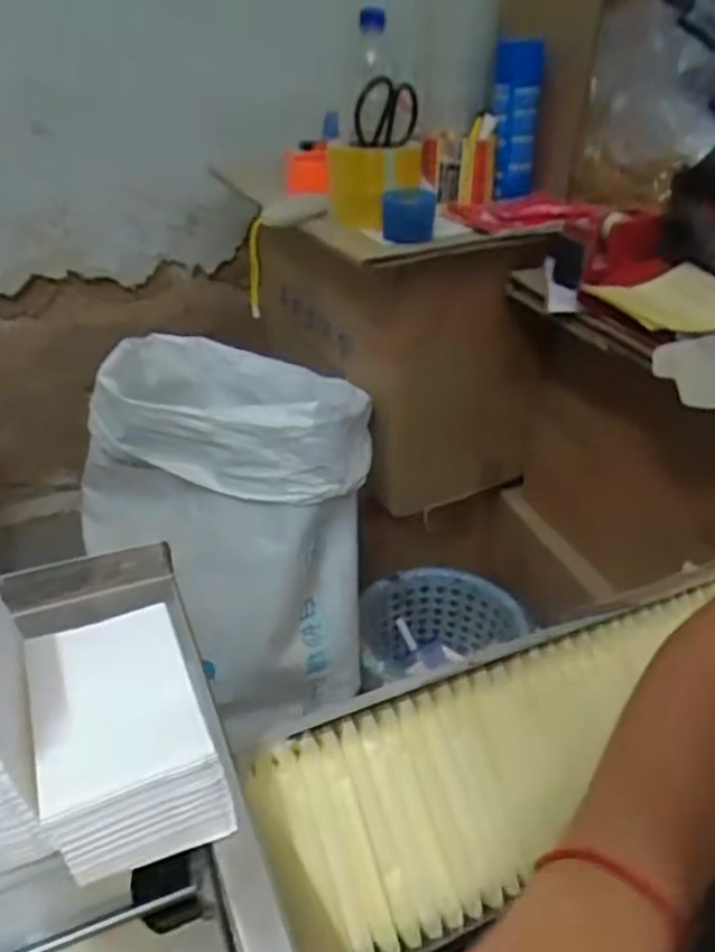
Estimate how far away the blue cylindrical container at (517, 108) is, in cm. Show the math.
Endpoints: (522, 37), (509, 199)
Physical span ~ 21.3 cm
Span in pixels = sqrt((522 - 509)**2 + (199 - 37)**2) = 163 px
Focal length ~ 710 px
Distance from the camera = focal length * physical span / span in pixels = 710 * 21.3 / 163 = 92.8 cm
